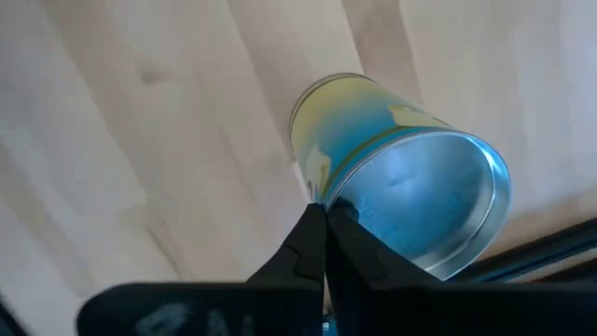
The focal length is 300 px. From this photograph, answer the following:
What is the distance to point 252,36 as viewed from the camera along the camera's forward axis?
25.7 cm

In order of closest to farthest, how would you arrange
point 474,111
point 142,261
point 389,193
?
1. point 389,193
2. point 474,111
3. point 142,261

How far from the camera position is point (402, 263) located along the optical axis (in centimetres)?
6.3

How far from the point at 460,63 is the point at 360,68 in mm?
92

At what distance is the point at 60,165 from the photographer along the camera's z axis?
0.275 metres

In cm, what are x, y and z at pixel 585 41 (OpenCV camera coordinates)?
(26.3, -11.4, 27.4)

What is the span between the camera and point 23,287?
12.10 inches

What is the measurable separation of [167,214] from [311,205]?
0.239 m

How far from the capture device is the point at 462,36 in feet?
0.876

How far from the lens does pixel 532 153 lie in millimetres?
301

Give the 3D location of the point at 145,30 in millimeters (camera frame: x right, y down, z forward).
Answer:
(-126, -114, 250)

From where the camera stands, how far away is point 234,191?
29.3 cm

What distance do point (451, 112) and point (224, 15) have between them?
0.733 feet

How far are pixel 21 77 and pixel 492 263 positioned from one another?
48.9 centimetres

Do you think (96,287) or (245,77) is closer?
(245,77)

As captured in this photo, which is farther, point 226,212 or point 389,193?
point 226,212

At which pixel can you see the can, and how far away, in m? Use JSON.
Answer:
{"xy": [396, 196], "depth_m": 0.111}

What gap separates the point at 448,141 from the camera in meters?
0.102
